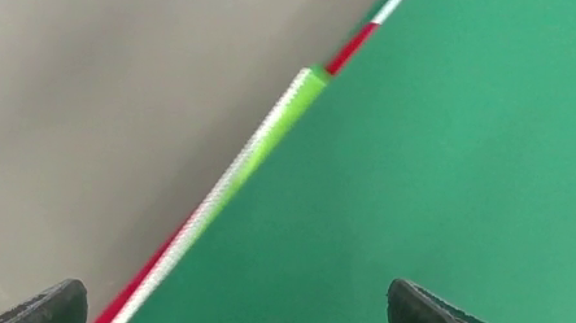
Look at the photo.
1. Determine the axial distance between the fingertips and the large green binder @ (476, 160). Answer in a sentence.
Along where the gripper points, the separation between its tips and the large green binder @ (476, 160) is 0.055 m.
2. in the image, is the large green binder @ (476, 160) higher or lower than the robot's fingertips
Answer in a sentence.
The large green binder @ (476, 160) is higher in the image.
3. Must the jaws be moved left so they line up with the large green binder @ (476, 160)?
No
